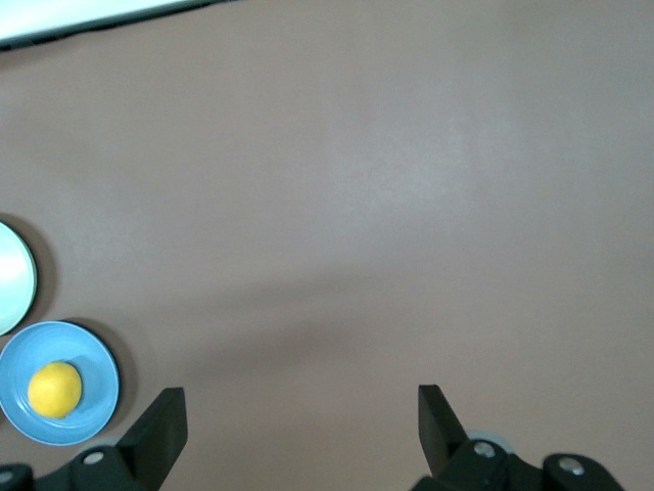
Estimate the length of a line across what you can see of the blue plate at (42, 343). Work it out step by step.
Physical size ≈ 19.8 cm
Edge pixels: (59, 321), (59, 445)
Apparent size = 445 − 321 = 124 px
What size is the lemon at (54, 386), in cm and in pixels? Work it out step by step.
Physical size ≈ 8.2 cm
Edge pixels: (54, 362), (54, 417)
Apparent size = 417 − 362 = 55 px
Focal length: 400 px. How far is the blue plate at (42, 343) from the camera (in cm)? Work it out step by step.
Distance = focal length × physical size / apparent size = 400 × 19.8 / 124 = 63.9 cm
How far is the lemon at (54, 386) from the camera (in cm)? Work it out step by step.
Distance = focal length × physical size / apparent size = 400 × 8.2 / 55 = 59.6 cm
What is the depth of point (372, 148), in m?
0.579
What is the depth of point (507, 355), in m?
0.585
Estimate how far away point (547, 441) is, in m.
0.590
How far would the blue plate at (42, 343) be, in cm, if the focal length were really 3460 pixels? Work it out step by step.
Distance = focal length × physical size / apparent size = 3460 × 19.8 / 124 = 552.5 cm
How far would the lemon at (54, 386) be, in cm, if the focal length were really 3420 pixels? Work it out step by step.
Distance = focal length × physical size / apparent size = 3420 × 8.2 / 55 = 509.9 cm
